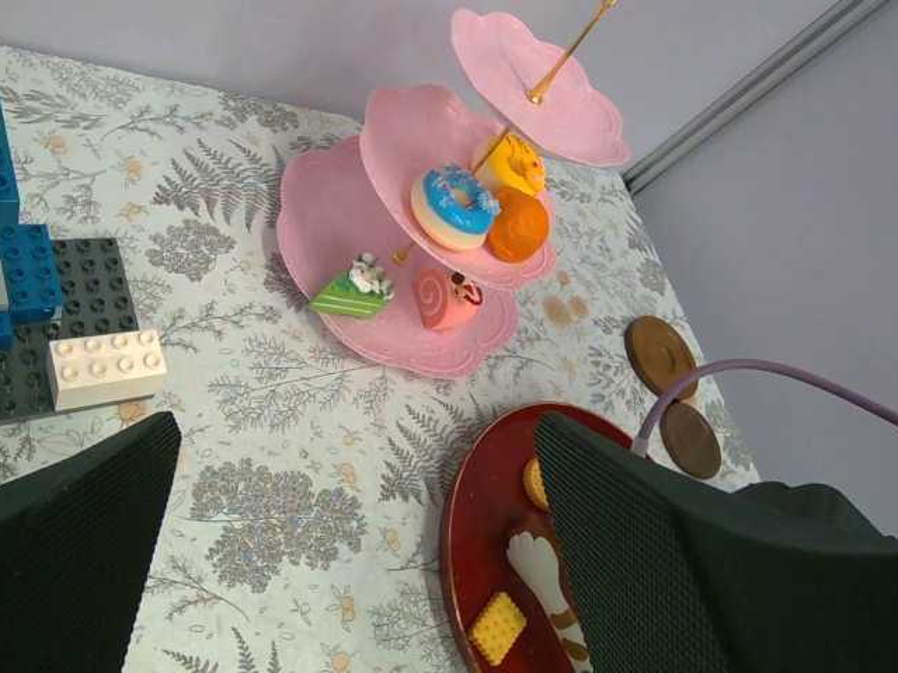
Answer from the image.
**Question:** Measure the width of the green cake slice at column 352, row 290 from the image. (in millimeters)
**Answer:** 56 millimeters

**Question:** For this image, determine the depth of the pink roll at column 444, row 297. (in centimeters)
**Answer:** 53.7 centimeters

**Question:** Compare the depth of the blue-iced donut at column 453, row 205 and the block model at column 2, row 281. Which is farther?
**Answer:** The blue-iced donut

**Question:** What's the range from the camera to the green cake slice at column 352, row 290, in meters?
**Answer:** 0.491 meters

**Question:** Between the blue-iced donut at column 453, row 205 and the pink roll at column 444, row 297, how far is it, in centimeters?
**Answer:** 11.1 centimeters

